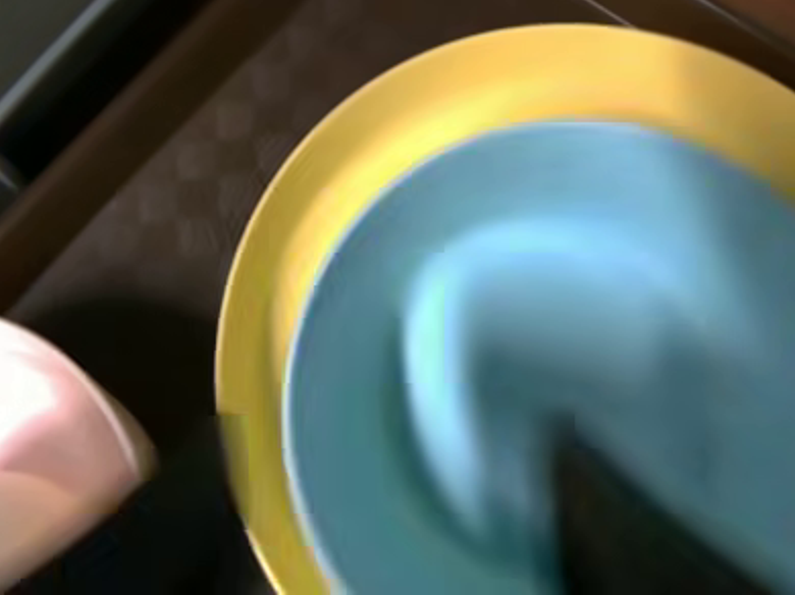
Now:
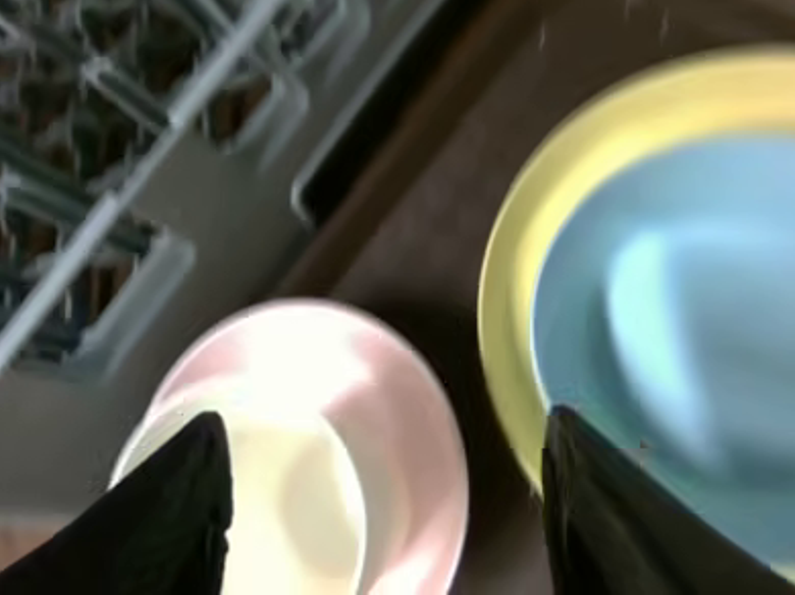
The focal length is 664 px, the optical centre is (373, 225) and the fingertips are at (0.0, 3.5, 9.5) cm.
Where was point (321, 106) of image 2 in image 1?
[22, 14]
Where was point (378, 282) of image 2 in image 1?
[103, 274]
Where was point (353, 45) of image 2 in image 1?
out of view
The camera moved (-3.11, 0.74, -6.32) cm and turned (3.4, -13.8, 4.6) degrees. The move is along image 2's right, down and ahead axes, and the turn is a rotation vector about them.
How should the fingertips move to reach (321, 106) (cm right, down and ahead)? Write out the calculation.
In image 1: (22, 14)
Lens distortion: small
Without the rotation = (22, 14) rotated by (-3.4, 13.8, -4.6) degrees = (198, 93)
Disparity in x = 198 - 321 = -123 px
Pixels from centre = 198 - 373 = -175 px
Depth = (focal length * move right - pixels from centre * move ahead) / disparity = (664 * (-3.11) - (-175) * (-6.32)) / (-123) = (-2065.04 - 1106) / (-123) = -3171.04 / (-123) = 25.8 cm
Right of the camera = (x - centre x) * depth / focal length = (321 - 373) * 25.8 / 664 = -2.0 cm
Down from the camera = (y - centre y) * depth / focal length = (106 - 225) * 25.8 / 664 = -4.6 cm
From the fingertips = (right, down, depth) - fingertips = (-2.0, -4.6, 25.8) - (0.0, 3.5, 9.5) = (-2.0, -8.1, 16.3) cm
Between the fingers? no
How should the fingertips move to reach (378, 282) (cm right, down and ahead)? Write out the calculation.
In image 1: (103, 274)
Lens distortion: small
Without the rotation = (103, 274) rotated by (-3.4, 13.8, -4.6) degrees = (280, 324)
Disparity in x = 280 - 378 = -98 px
Pixels from centre = 280 - 373 = -93 px
Depth = (focal length * move right - pixels from centre * move ahead) / disparity = (664 * (-3.11) - (-93) * (-6.32)) / (-98) = (-2065.04 - 587.76) / (-98) = -2652.8 / (-98) = 27.1 cm
Right of the camera = (x - centre x) * depth / focal length = (378 - 373) * 27.1 / 664 = 0.2 cm
Down from the camera = (y - centre y) * depth / focal length = (282 - 225) * 27.1 / 664 = 2.3 cm
From the fingertips = (right, down, depth) - fingertips = (0.2, 2.3, 27.1) - (0.0, 3.5, 9.5) = (0.2, -1.2, 17.6) cm
Between the fingers? no
